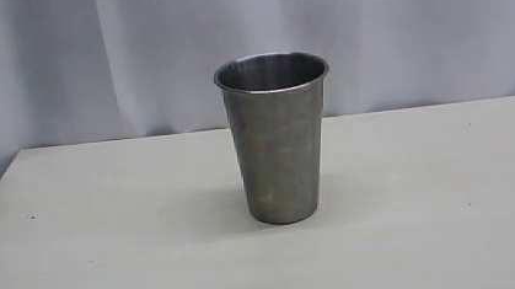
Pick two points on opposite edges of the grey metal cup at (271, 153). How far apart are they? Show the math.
Physical size ≈ 14.0 cm
Endpoints: (271, 54), (271, 223)
Apparent size = 223 - 54 = 169 px
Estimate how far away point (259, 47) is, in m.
0.64
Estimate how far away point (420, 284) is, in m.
0.42
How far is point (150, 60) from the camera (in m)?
0.64
